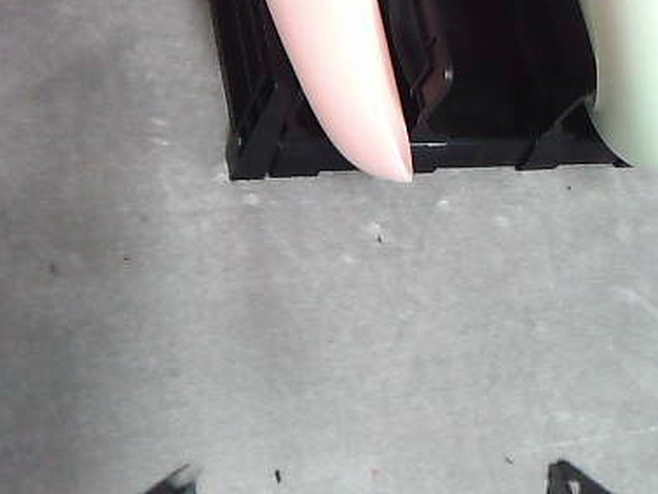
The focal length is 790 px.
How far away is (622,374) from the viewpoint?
400 mm

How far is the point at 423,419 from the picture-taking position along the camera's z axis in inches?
14.05

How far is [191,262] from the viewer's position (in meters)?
0.350

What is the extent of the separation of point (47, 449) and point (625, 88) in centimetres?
26.8

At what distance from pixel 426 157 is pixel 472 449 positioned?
143 mm

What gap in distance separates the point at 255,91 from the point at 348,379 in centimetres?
13.0

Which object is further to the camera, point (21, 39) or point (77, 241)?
point (21, 39)

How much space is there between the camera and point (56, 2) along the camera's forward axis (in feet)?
1.227

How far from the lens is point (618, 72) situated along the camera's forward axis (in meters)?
0.321

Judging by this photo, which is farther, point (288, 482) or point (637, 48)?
point (288, 482)

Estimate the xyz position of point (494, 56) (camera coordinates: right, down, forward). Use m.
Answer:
(0.089, -0.101, 0.427)

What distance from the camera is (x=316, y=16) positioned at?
0.853 ft

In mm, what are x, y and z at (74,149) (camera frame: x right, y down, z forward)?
(-109, -41, 352)

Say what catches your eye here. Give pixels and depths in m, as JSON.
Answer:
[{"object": "rack", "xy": [475, 54], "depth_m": 0.424}, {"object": "pink plate", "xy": [318, 20], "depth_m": 0.260}]

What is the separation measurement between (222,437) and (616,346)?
212mm

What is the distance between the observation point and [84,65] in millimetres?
367

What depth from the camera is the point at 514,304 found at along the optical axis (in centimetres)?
39.4

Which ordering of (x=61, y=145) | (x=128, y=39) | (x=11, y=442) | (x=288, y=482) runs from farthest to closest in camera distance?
(x=128, y=39) → (x=61, y=145) → (x=288, y=482) → (x=11, y=442)
